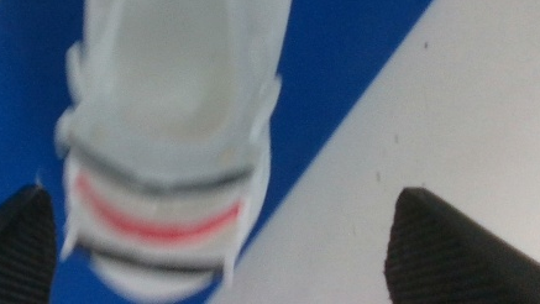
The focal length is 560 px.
[INFO] lateral correction for the shoe near (162,130): left
[INFO] depth at the shoe near (162,130): 16.1 cm
